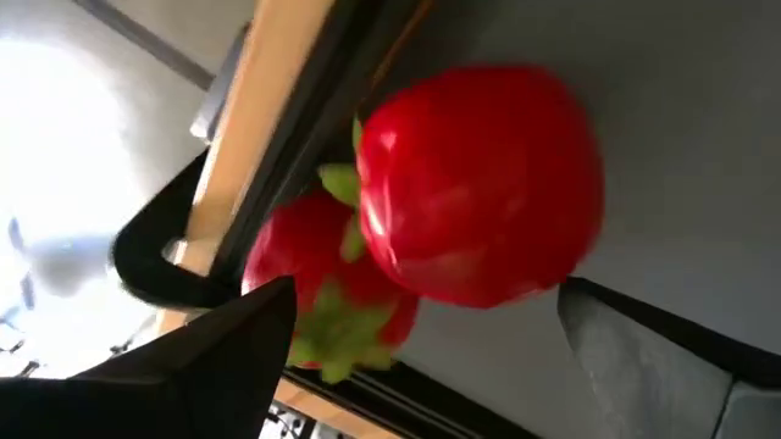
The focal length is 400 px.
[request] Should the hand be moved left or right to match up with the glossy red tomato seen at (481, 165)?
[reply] Right, as far as I can tell.
